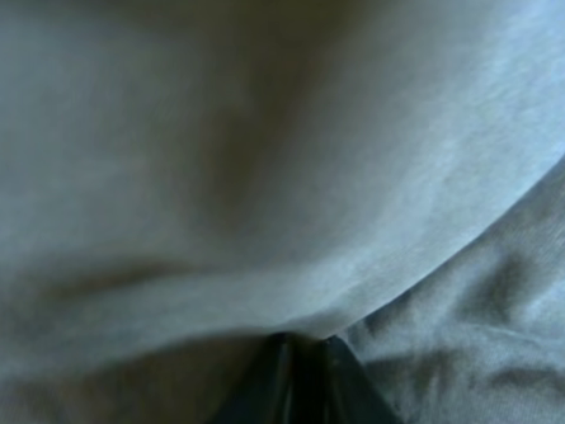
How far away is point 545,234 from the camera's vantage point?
9.1 centimetres

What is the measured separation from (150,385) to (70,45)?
3.14 inches

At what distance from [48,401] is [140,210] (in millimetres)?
52

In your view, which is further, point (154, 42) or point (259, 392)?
point (154, 42)

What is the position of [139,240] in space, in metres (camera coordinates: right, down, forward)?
(-0.032, 0.006, 0.096)

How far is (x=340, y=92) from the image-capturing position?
8.6 centimetres

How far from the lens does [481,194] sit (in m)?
0.092

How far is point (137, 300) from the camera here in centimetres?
9.8

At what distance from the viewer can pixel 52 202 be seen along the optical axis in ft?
0.312

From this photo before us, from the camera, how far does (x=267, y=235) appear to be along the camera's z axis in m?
0.092

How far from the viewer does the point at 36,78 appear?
9.2cm

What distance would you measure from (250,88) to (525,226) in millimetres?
70

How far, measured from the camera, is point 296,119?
0.291 feet

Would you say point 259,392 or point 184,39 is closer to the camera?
point 259,392

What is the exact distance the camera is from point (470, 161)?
0.089m

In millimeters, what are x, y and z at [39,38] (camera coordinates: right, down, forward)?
(-52, -37, 91)

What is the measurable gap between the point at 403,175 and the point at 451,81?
22mm

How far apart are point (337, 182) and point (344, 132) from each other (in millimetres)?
11

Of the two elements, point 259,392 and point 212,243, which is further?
point 212,243

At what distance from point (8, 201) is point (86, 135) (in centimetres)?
2.3

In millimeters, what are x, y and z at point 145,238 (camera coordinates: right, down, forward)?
(-31, 6, 95)
